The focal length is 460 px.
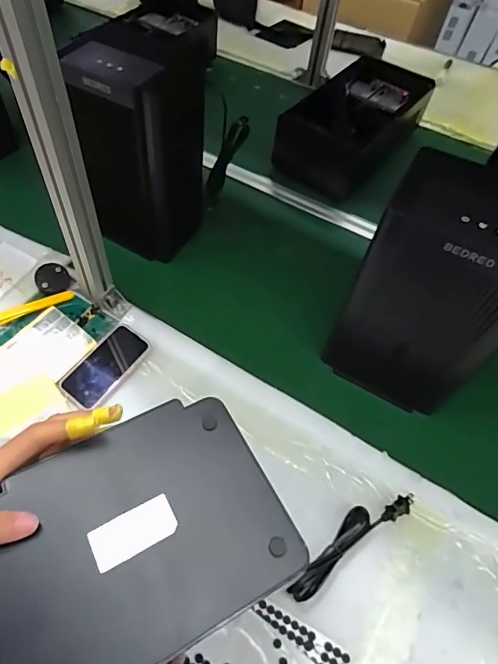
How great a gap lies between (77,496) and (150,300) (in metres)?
0.613

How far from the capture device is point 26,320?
762mm

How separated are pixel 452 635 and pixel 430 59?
1406 millimetres

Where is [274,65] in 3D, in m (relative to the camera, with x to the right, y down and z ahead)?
(0.066, -0.797, 1.310)

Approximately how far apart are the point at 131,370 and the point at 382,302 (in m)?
0.398

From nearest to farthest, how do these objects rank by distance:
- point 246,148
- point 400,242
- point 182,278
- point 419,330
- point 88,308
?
point 400,242
point 419,330
point 88,308
point 182,278
point 246,148

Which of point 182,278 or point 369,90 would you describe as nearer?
point 182,278

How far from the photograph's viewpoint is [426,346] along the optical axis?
0.645 m

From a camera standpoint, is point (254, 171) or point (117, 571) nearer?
point (117, 571)

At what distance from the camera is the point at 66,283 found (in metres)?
0.809

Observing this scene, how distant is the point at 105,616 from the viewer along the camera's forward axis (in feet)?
0.909

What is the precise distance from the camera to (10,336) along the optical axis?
74.6 cm

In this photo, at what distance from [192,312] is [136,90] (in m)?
0.438

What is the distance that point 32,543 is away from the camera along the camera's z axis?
0.289 meters

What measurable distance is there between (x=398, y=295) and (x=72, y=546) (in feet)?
1.524

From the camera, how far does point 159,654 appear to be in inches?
10.73

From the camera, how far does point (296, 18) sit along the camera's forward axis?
141.2 centimetres

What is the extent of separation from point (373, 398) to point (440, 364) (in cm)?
31.4

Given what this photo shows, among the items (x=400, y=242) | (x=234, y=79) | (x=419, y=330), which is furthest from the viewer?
(x=234, y=79)

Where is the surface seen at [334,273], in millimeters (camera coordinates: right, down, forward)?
(167, -127, 948)

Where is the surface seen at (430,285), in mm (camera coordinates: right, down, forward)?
(205, -59, 551)

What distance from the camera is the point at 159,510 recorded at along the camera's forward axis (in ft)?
1.020

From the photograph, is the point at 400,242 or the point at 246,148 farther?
the point at 246,148
